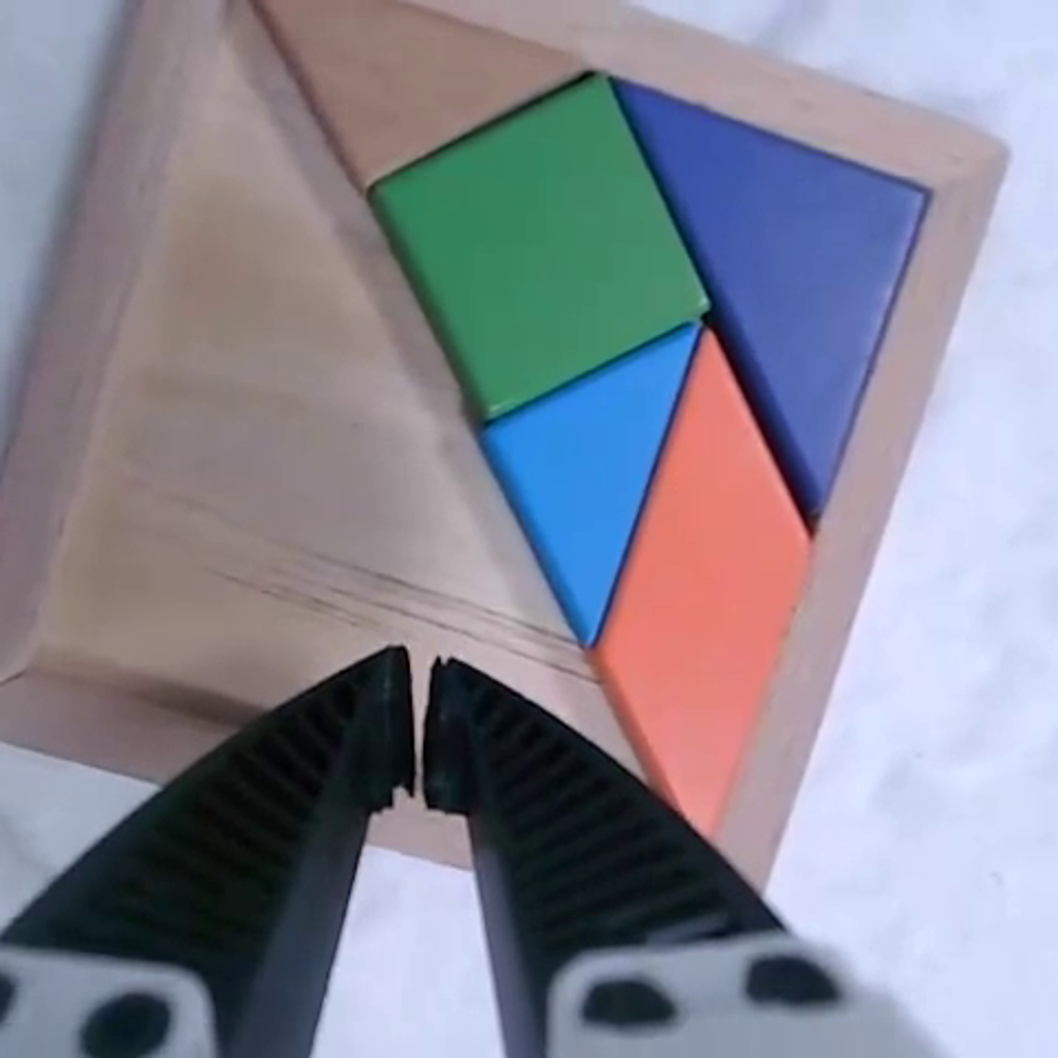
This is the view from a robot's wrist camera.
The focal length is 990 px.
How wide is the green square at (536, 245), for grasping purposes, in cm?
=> 3.5 cm
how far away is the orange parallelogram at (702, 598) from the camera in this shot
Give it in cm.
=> 13.8 cm
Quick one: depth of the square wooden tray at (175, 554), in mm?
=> 140 mm
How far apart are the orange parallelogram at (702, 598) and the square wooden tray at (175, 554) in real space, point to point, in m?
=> 0.074 m
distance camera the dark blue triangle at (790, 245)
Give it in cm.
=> 13.6 cm
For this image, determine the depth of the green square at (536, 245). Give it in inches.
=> 5.2 in
